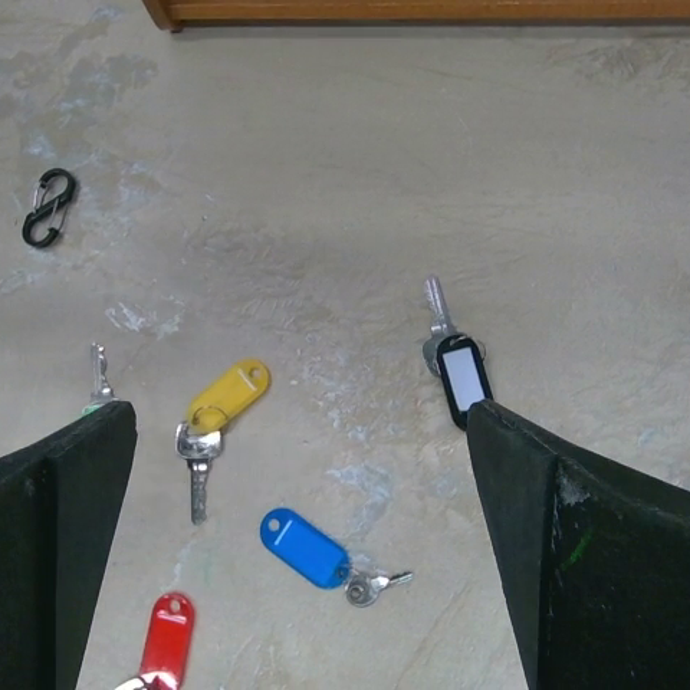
Question: Pick the one farther from the gripper's fingertips: the red-tagged key seen at (x=166, y=633) or the blue-tagged key seen at (x=306, y=548)?
Answer: the red-tagged key

Question: In relation to the yellow-tagged key seen at (x=220, y=410), is the white-tagged key seen at (x=457, y=371) right or left in the image?
Answer: right

Question: Taking the yellow-tagged key seen at (x=220, y=410) as the starting point, is the red-tagged key seen at (x=166, y=633) up or down in the frame?
Answer: down

Question: If someone slid the blue-tagged key seen at (x=306, y=548) over to the white-tagged key seen at (x=457, y=371), would it travel up or down in the frame?
Answer: up

